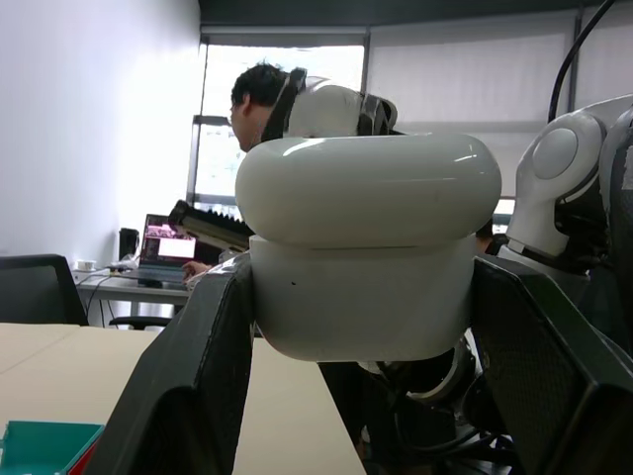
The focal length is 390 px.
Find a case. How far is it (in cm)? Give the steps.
Location: (365, 259)
Edge pixels: (249, 251), (474, 246)
Apparent size = sqrt((474 - 249)^2 + (251 - 246)^2) = 225 px
Actual size ≈ 5.2 cm
Distance = focal length * actual size / apparent size = 390 * 5.2 / 225 = 9.0 cm
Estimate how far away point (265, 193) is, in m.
0.078
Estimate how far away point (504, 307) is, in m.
0.078
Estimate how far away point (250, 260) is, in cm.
9.7
